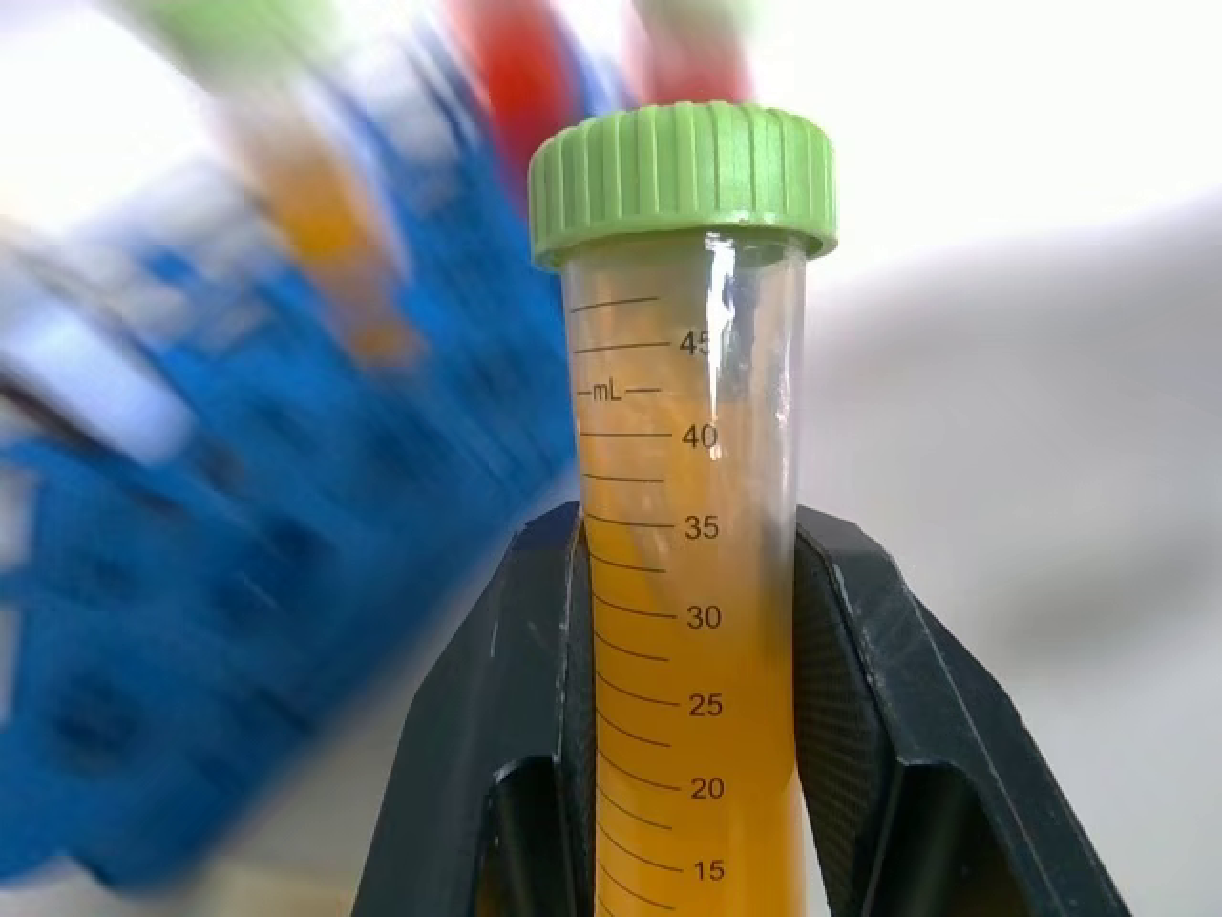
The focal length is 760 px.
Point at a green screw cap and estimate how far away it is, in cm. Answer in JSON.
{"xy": [718, 163], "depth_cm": 7.2}
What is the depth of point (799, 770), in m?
0.086
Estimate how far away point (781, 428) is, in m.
0.080
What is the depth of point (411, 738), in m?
0.062
